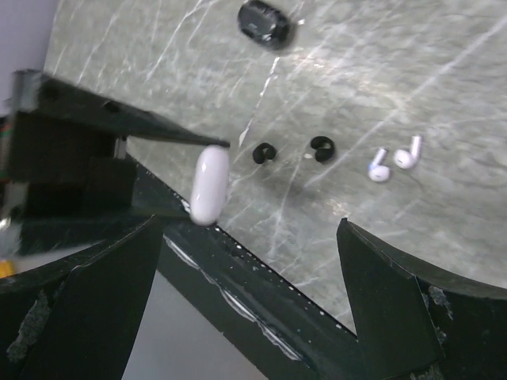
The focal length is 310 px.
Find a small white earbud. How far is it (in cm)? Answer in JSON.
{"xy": [405, 160], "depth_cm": 27.1}
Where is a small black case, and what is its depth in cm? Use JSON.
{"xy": [261, 21], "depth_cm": 32.6}
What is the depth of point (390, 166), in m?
0.289
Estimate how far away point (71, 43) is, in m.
0.560
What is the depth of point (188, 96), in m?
0.416
